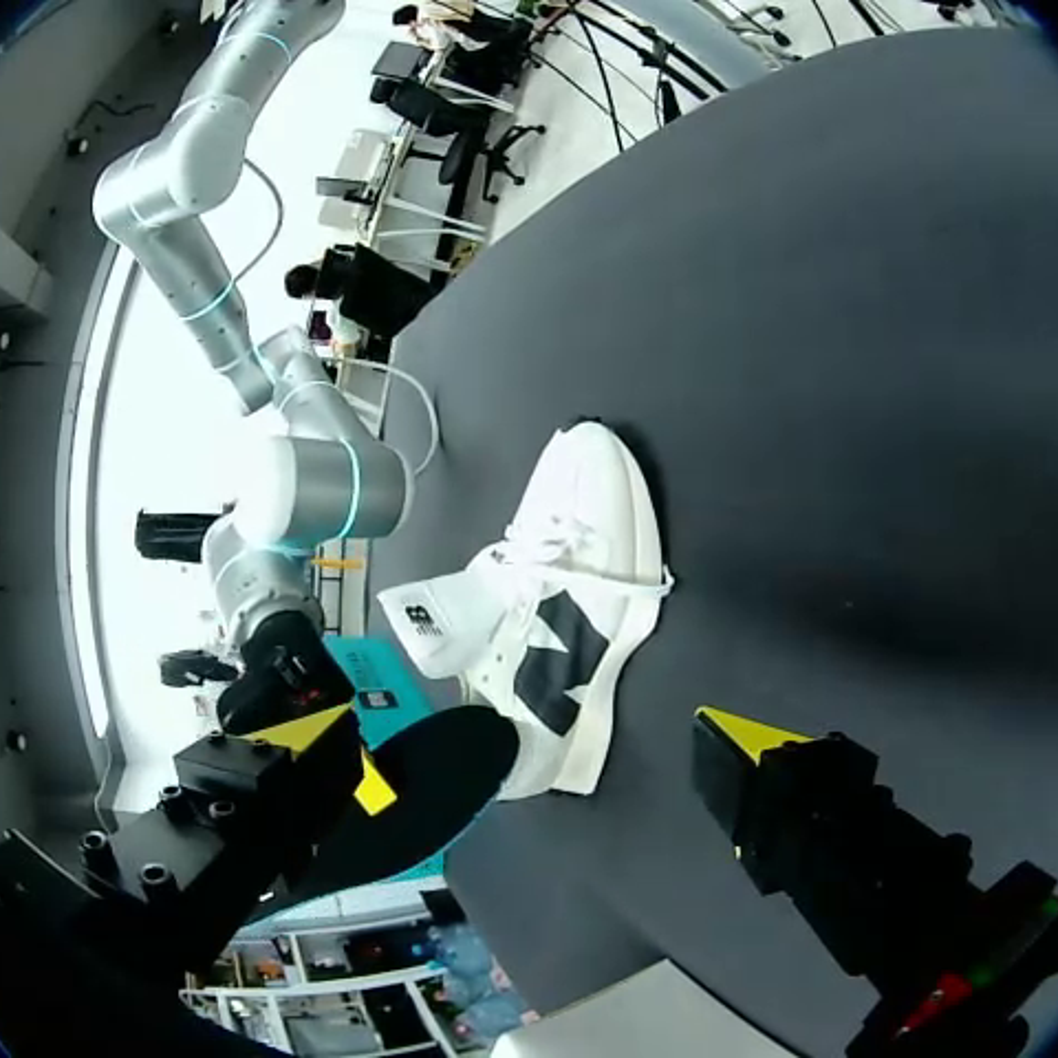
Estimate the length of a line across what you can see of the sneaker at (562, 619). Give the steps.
Physical size ≈ 14.9 cm
Opposite edges: (461, 682), (663, 557)
Apparent size = √((663 - 461)² + (682 - 557)²) = 238 px
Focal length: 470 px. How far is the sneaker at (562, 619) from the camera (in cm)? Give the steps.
Distance = focal length × physical size / apparent size = 470 × 14.9 / 238 = 29.4 cm
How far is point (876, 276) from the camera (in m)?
0.162
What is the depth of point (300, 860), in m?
0.068
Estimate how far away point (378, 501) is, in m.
0.461
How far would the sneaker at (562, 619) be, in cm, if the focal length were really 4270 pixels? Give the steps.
Distance = focal length × physical size / apparent size = 4270 × 14.9 / 238 = 267.3 cm
